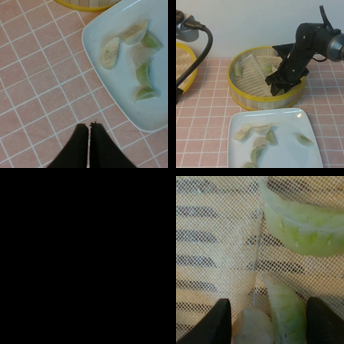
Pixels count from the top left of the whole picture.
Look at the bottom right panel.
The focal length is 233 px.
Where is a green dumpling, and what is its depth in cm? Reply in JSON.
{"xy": [287, 312], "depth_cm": 10.9}
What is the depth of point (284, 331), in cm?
10.9
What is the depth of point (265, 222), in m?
0.116
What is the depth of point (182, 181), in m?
0.124
